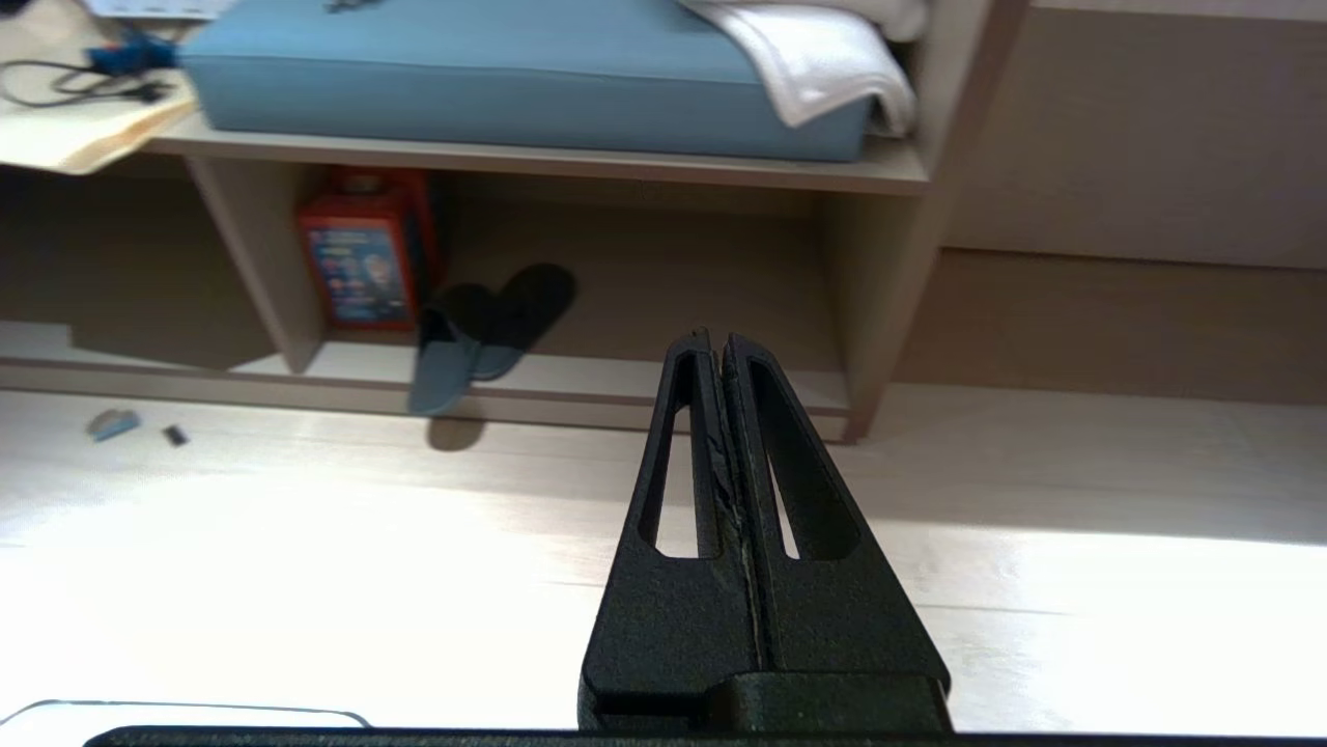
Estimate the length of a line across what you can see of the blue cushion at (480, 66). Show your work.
Physical size ~ 59.4 cm
Opposite edges: (183, 52), (759, 80)
Size in pixels = sqrt((759 - 183)**2 + (80 - 52)**2) = 577 px
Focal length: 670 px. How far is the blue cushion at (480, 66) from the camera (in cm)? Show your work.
Distance from the camera = focal length * physical size / size in pixels = 670 * 59.4 / 577 = 69.0 cm
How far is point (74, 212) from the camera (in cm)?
122.0
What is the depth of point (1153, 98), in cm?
114.6
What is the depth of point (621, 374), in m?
0.995
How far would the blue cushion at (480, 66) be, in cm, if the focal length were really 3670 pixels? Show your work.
Distance from the camera = focal length * physical size / size in pixels = 3670 * 59.4 / 577 = 377.8 cm
